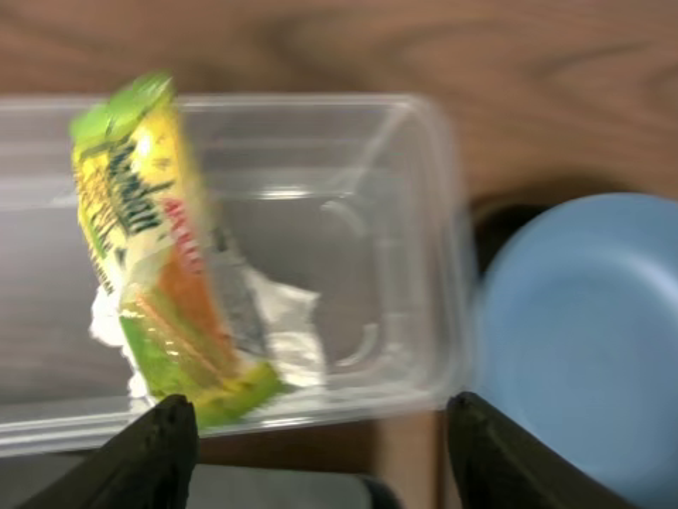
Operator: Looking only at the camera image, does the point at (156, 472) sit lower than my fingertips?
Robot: Yes.
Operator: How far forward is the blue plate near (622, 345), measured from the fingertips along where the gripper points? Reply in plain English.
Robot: 167 mm or so.
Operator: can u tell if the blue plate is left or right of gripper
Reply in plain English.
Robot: My answer: right.
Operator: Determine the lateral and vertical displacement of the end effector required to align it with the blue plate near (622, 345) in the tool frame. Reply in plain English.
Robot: Shift 197 mm to the right and 109 mm down.
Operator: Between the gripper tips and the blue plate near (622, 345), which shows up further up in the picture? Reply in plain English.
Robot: In the picture, the blue plate near (622, 345) appears further up.
